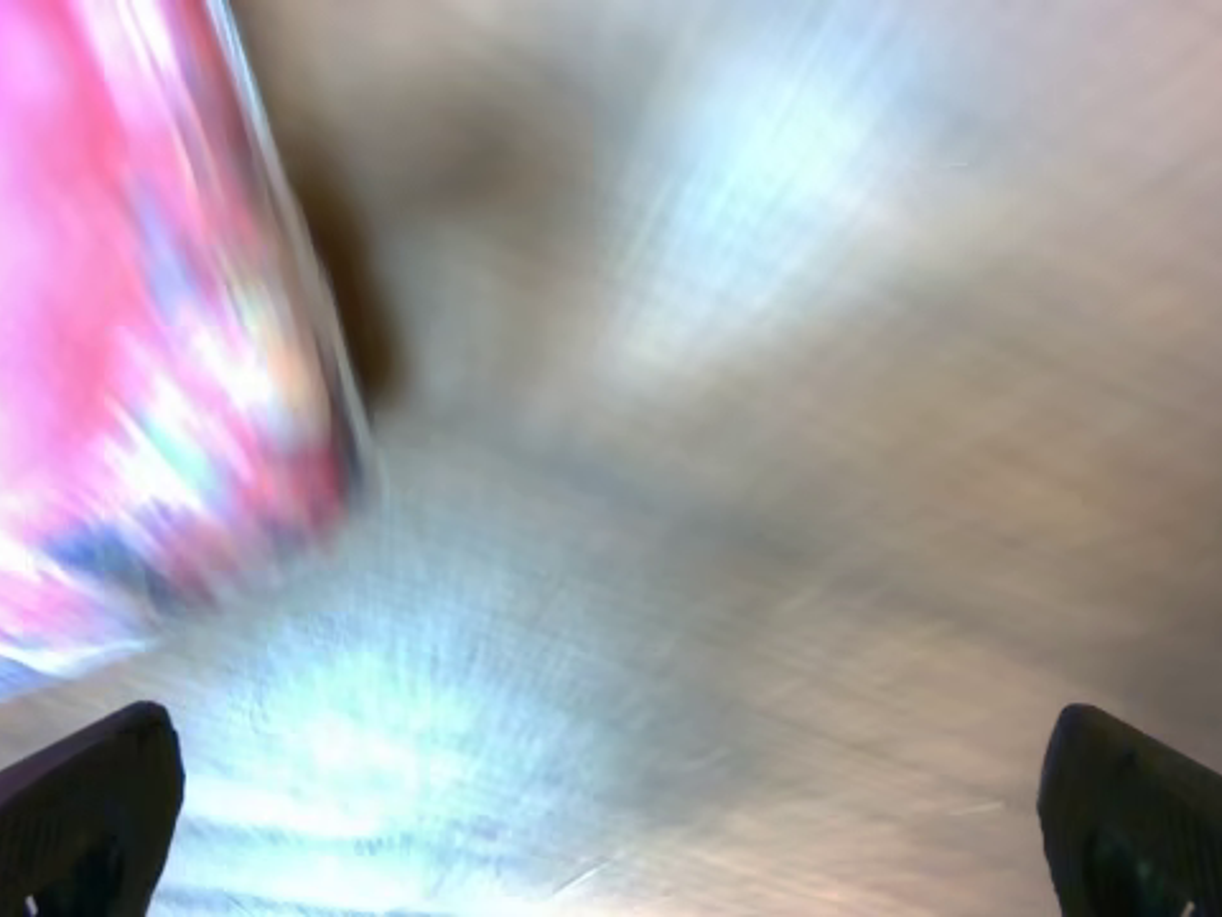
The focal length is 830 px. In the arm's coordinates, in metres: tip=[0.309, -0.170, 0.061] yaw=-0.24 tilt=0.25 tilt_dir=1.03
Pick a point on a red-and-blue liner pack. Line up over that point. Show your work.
Red-and-blue liner pack: pixel (70, 424)
Spot straight below the gripper: (564, 554)
Gap right in the image ≈ -0.060 m
Gap up in the image ≈ 0.036 m
Image right, in the arm's axes = (cos(yaw), sin(yaw)) = (cos(-0.24), sin(-0.24)) = (0.971, -0.238)
Image up, in the arm's axes = (-sin(yaw), cos(yaw)) = (0.238, 0.971)
Move = gap right × image right + gap up × image up = -0.060 × (0.971, -0.238) + 0.036 × (0.238, 0.971) = (-0.050, 0.049) m
Goal = tip + move = (0.309, -0.170) + (-0.050, 0.049) = (0.259, -0.121) m
Distance to move = √((-0.050)² + 0.049²) = 0.070 m
Lined up before the move (within 0.02 m)? 0.070 ≥ 0.02, so no
